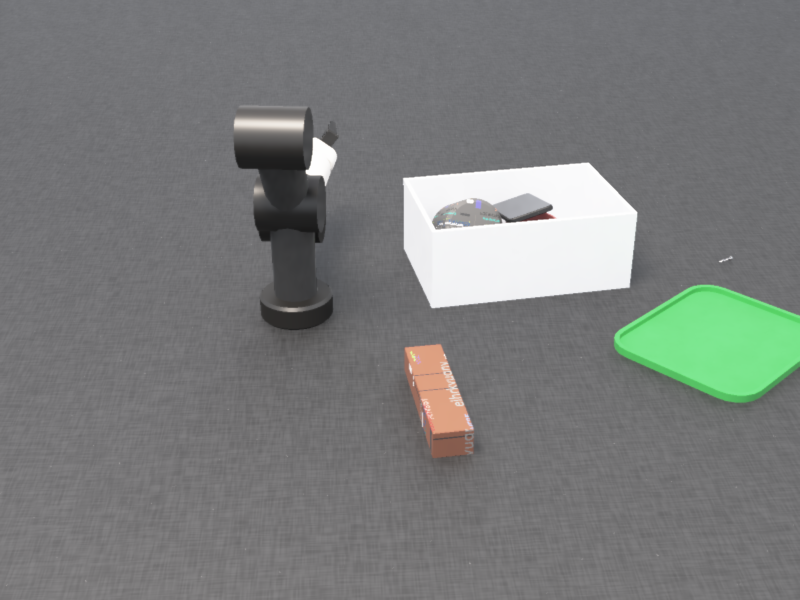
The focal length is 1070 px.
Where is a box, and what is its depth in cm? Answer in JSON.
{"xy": [438, 402], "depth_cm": 126.2}
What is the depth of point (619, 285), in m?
1.583
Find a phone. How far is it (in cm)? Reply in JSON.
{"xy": [522, 208], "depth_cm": 157.2}
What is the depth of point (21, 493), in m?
1.176
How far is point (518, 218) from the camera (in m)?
1.531
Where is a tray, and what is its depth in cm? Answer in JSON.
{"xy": [716, 342], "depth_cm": 144.0}
